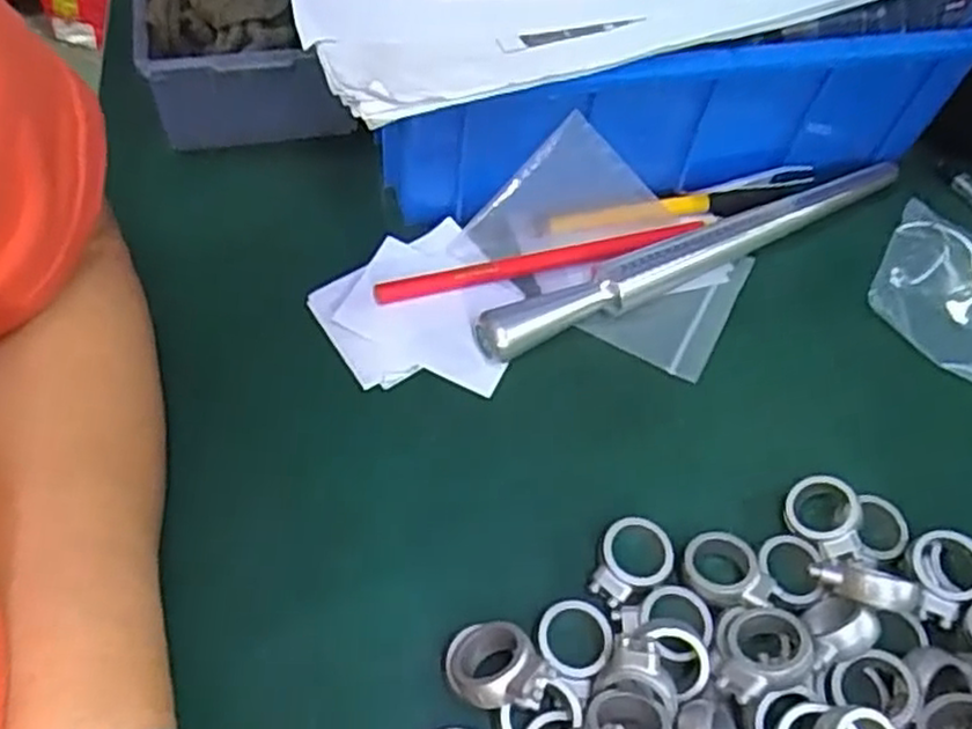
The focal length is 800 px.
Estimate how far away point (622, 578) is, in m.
0.29
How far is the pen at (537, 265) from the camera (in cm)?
35.5
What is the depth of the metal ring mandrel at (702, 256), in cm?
36.4
